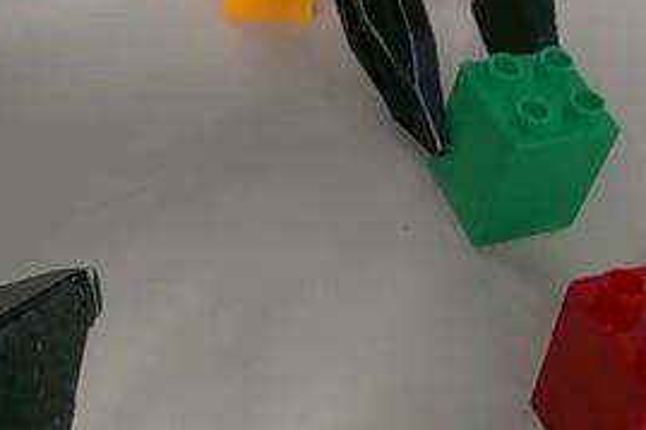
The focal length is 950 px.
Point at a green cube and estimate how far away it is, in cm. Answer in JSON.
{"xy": [531, 135], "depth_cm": 23.1}
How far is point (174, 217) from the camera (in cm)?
24.9
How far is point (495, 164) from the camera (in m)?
0.236
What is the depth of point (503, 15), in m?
0.299
